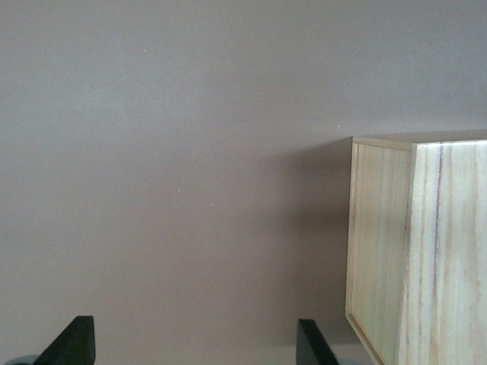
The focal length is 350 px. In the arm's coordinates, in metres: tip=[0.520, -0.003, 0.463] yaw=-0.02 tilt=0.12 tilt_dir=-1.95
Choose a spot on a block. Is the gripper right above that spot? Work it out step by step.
Block: at (423, 297)
Where the gripper would land: (222, 192)
Error right in the image ≈ 0.258 m
Error up in the image ≈ -0.108 m
Image right, in the arm's axes = (cos(yaw), sin(yaw)) = (cos(-0.02), sin(-0.02)) = (1.000, -0.020)
Image up, in the arm's axes = (-sin(yaw), cos(yaw)) = (0.020, 1.000)
Move = error right * image right + error up * image up = 0.258 * (1.000, -0.020) + (-0.108) * (0.020, 1.000) = (0.256, -0.113) m
Goal = tip + move = (0.520, -0.003) + (0.256, -0.113) = (0.776, -0.116) m
Distance to move = sqrt(0.256^2 + (-0.113)^2) = 0.280 m
Lined up (within 0.02 m)? 0.280 >= 0.02, so no
